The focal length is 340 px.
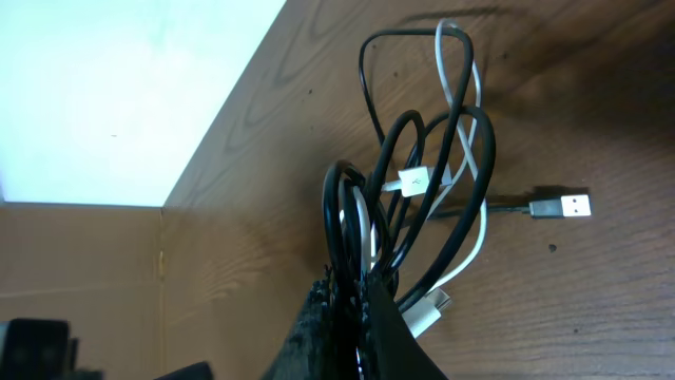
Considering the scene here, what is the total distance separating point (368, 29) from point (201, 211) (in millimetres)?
532

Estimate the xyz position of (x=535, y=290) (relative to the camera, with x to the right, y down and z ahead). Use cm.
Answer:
(12.3, 6.3, 20.8)

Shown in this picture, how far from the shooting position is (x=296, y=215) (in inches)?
16.82

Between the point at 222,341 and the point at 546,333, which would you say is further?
the point at 222,341

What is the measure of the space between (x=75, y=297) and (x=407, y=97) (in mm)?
925

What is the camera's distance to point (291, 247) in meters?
0.431

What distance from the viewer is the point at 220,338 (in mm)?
590

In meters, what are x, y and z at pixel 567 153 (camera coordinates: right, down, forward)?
(0.138, -0.021, 0.200)

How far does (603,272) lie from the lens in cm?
18.2

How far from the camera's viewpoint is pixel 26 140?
0.664 meters

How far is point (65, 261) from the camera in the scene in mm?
832

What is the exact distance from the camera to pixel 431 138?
0.276 meters

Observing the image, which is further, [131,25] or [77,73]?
[77,73]

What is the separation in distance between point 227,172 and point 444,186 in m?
0.457

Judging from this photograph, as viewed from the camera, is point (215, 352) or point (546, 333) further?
point (215, 352)

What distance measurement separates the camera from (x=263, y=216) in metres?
0.500

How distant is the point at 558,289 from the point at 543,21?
0.546 ft
